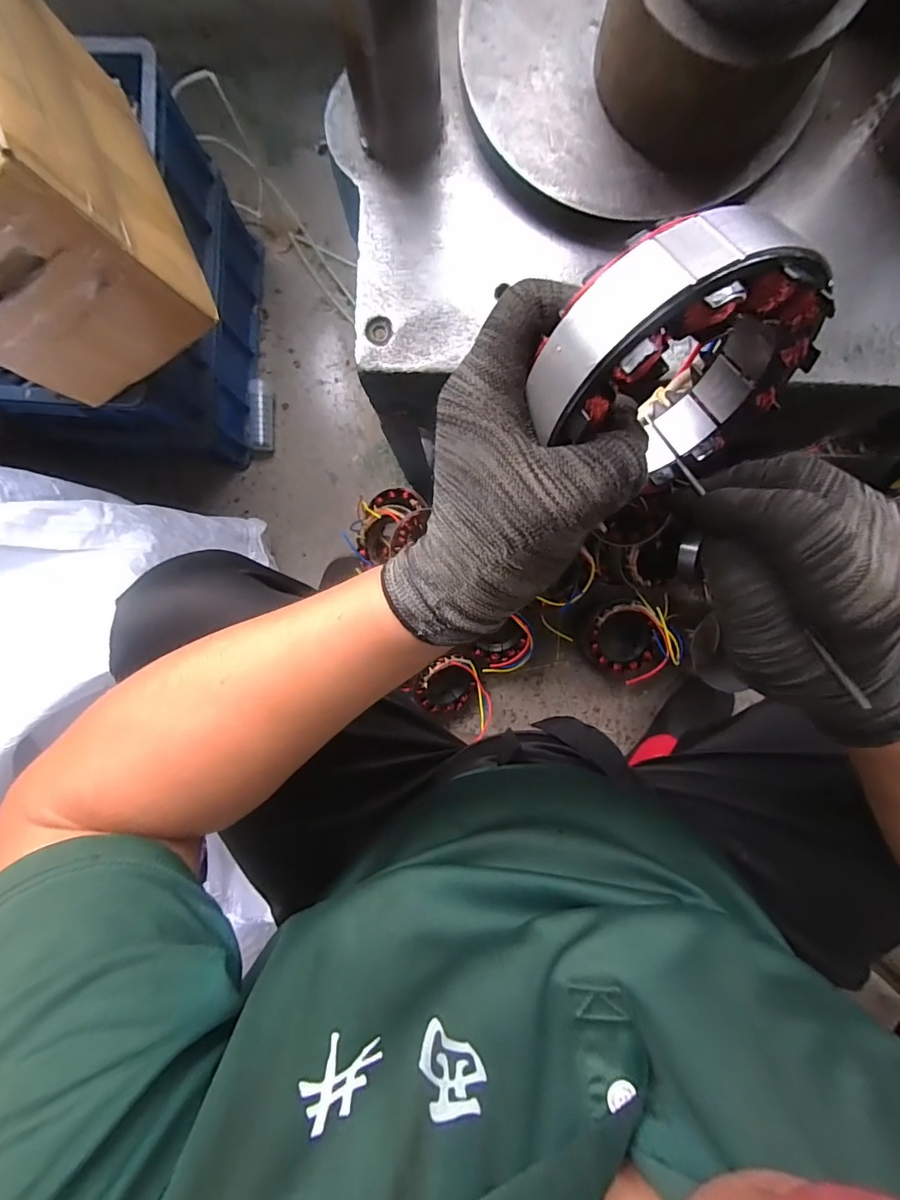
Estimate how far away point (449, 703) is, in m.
0.738
